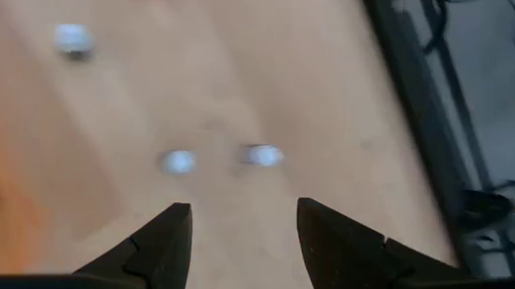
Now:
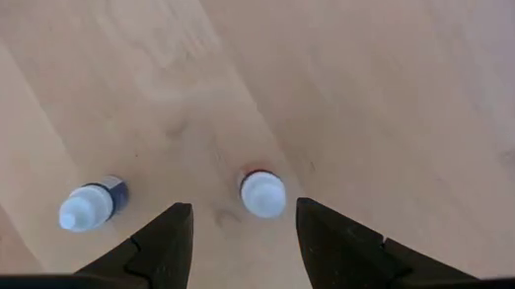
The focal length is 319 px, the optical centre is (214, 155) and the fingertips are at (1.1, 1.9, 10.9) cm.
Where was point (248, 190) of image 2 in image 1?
[253, 154]
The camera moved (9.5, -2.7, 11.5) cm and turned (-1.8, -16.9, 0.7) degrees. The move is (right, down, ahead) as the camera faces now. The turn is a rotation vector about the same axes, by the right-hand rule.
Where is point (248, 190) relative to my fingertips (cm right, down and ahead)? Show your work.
In image 1: (253, 154)
Lens distortion: small
With the camera's turn undone = (253, 154) rotated by (1.8, 16.9, -0.7) degrees = (355, 142)
Disparity in x = 355 − 248 = 107 px
Pixels from centre = 355 − 214 = 141 px
Depth = (focal length × move right − pixels from centre × move ahead) / disparity = (319 × 9.5 − 141 × 11.5) / 107 = (3030.5 − 1621.5) / 107 = 1409 / 107 = 13.2 cm
Right of the camera = (x − centre x) × depth / focal length = (248 − 214) × 13.2 / 319 = 1.4 cm
Down from the camera = (y − centre y) × depth / focal length = (190 − 155) × 13.2 / 319 = 1.4 cm
From the fingertips = (right, down, depth) − fingertips = (1.4, 1.4, 13.2) − (1.1, 1.9, 10.9) = (0.3, -0.5, 2.3) cm
Between the fingers? no
